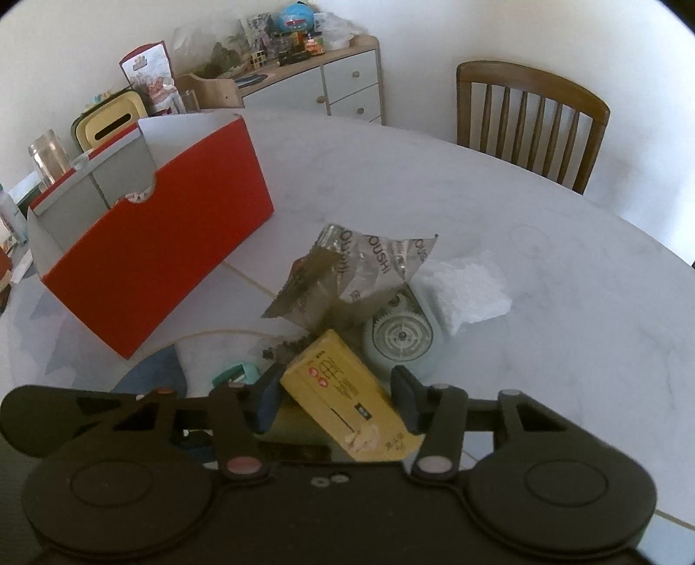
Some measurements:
What's the camera's distance to point (476, 158)?
Options: 16.6 cm | 8.1 cm | 34.1 cm | 4.0 cm
34.1 cm
Looking at this photo, what's the depth of point (558, 101)?
Options: 19.5 cm | 34.1 cm | 105.0 cm | 59.9 cm
59.9 cm
How far is point (558, 101) located from point (572, 305)?
Options: 77.0 cm | 45.6 cm
77.0 cm
How far off is point (216, 121) from whoever took this picture?
Options: 8.7 cm | 15.1 cm | 45.5 cm | 26.2 cm
26.2 cm
